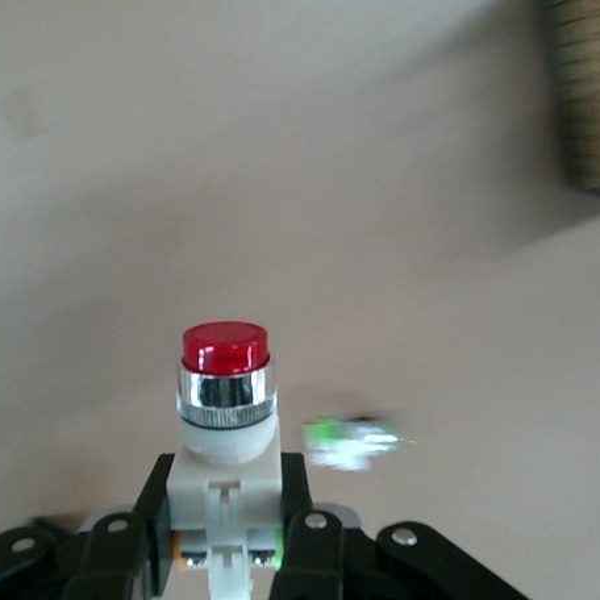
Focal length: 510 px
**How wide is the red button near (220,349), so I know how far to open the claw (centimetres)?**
2.4 centimetres wide.

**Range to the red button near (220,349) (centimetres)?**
About 14.5 centimetres from the camera.

